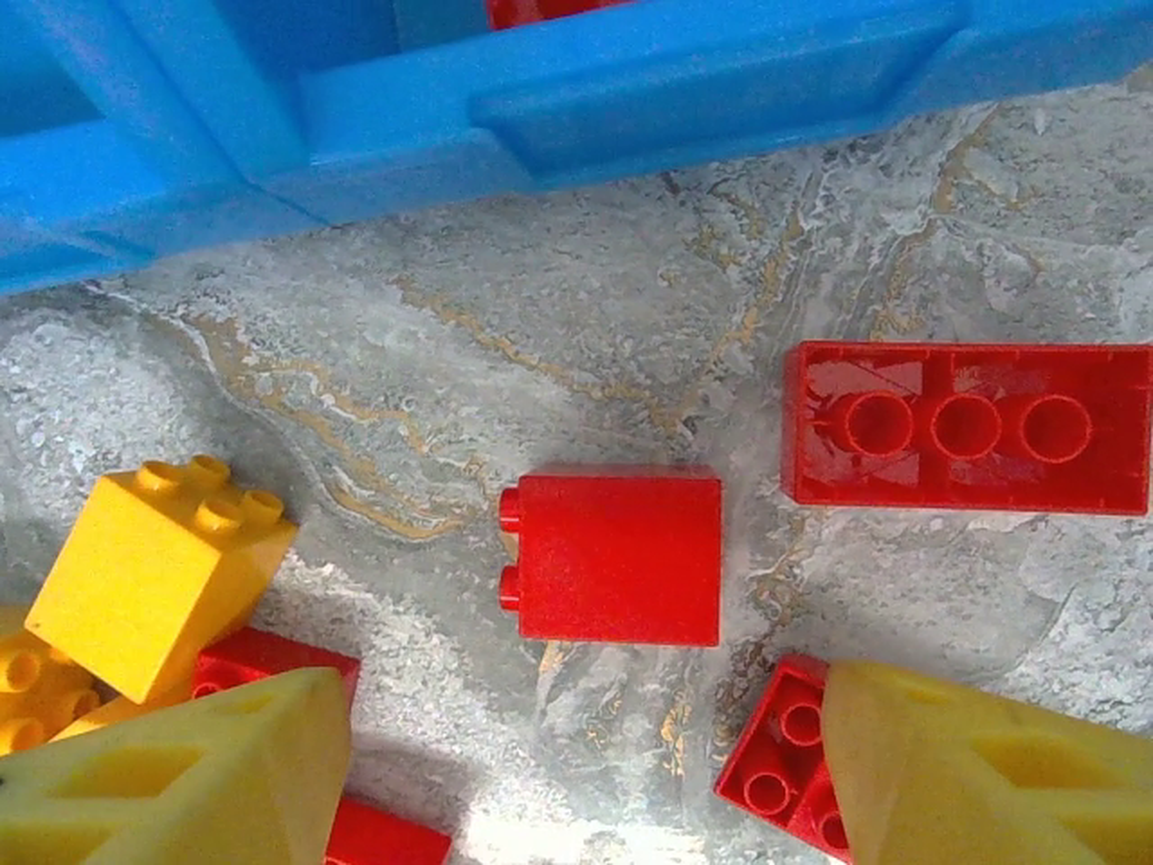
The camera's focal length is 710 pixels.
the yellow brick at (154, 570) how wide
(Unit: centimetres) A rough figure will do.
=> 4
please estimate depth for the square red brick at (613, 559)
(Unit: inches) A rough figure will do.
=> 5
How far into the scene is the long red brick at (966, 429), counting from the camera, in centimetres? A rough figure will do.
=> 13
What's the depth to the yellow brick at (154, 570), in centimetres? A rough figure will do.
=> 14
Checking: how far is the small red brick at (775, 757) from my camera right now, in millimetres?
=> 142
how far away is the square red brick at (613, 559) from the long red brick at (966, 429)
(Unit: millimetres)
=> 72
